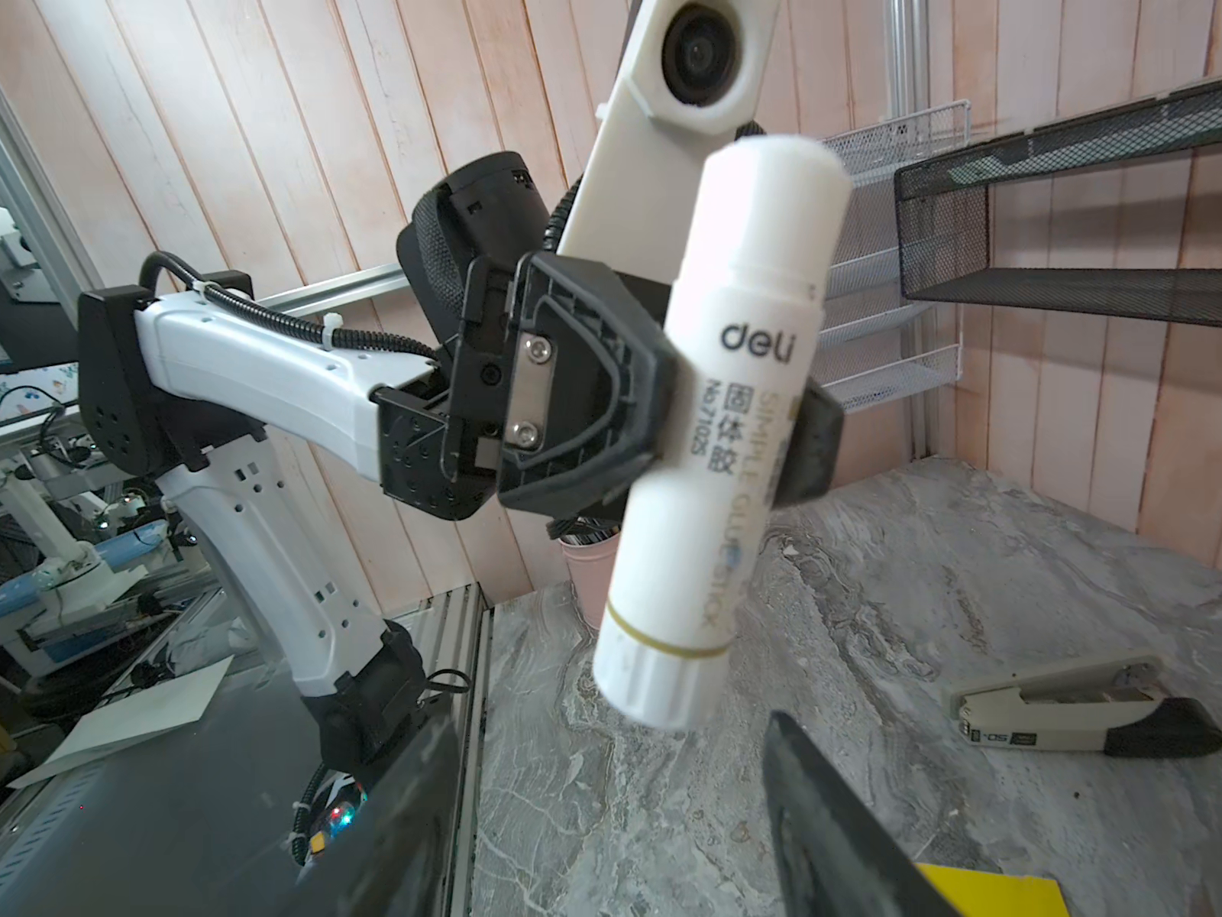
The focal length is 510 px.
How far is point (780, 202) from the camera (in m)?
0.073
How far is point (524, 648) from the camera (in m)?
0.624
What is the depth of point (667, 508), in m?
0.084
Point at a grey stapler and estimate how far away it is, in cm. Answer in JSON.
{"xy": [1084, 708], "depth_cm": 36.5}
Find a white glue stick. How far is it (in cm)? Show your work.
Position in the image: (735, 429)
Endpoints: (656, 728), (783, 135)
Size in the image = √((783 − 656)² + (728 − 135)²) = 606 px
Physical size ≈ 8.9 cm
Depth = focal length × physical size ÷ size in the image = 510 × 8.9 ÷ 606 = 7.5 cm
